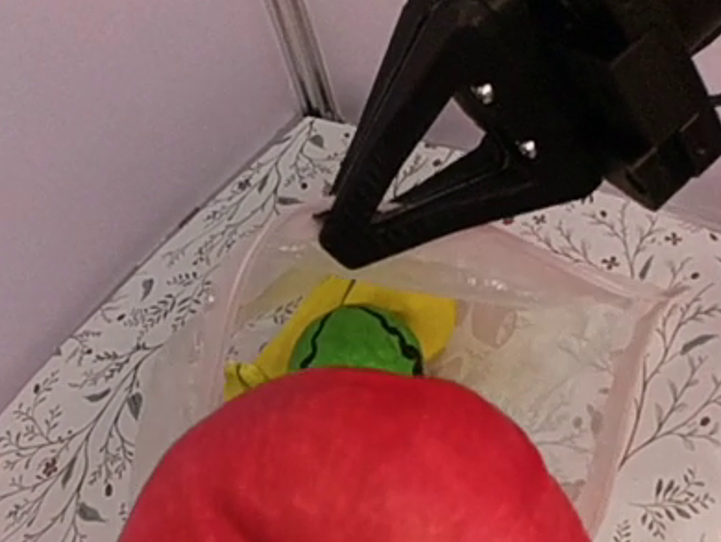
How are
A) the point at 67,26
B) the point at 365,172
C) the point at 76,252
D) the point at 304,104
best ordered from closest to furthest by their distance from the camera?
the point at 365,172 → the point at 67,26 → the point at 76,252 → the point at 304,104

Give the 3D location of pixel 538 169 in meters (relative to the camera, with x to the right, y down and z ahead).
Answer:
(0.049, -0.028, 0.168)

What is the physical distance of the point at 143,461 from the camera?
0.438m

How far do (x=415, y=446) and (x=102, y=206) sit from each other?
567 mm

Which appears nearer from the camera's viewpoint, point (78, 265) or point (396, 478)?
point (396, 478)

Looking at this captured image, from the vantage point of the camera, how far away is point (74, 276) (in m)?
0.565

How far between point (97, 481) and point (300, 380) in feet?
1.395

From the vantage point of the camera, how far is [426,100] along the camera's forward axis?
0.157 m

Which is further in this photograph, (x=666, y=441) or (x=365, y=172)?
(x=666, y=441)

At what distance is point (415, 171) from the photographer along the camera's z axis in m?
0.600

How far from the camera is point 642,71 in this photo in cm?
12.8

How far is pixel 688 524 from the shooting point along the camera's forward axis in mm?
319

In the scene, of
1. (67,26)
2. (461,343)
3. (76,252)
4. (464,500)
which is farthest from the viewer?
(76,252)

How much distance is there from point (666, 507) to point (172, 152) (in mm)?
542

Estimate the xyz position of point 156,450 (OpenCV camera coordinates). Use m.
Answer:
(-0.154, 0.132, 0.443)

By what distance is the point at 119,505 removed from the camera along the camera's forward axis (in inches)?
16.34

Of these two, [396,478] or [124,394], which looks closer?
[396,478]

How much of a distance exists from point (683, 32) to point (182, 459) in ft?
0.528

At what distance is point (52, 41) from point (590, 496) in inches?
21.32

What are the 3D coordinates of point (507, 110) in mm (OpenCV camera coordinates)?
(37, -42, 156)

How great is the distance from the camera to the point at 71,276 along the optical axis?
22.10 inches

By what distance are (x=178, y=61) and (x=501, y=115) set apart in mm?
516

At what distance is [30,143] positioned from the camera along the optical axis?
1.611 ft
